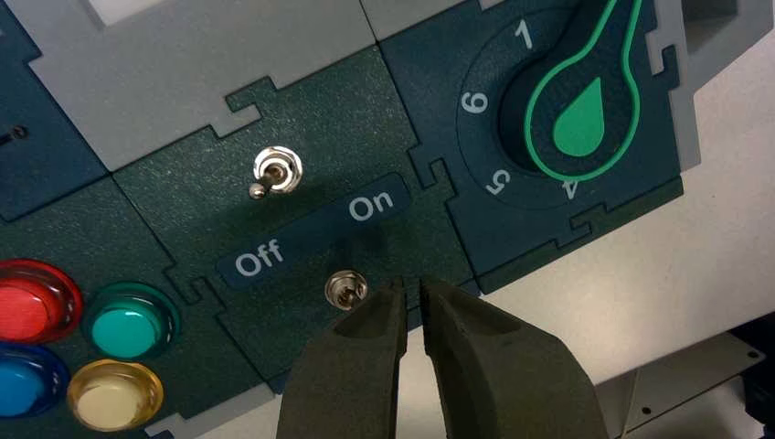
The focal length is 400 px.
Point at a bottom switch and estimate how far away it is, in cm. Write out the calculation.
Location: (345, 289)
Opposite edges: (331, 303), (360, 274)
Span in pixels = √((360 − 331)² + (303 − 274)²) = 41 px
True span ≈ 1.6 cm
Distance = focal length × true span / span in pixels = 400 × 1.6 / 41 = 15.6 cm
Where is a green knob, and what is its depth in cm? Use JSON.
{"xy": [585, 101], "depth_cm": 12.7}
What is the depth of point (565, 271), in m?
0.28
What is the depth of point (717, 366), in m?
0.48
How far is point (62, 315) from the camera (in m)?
0.14
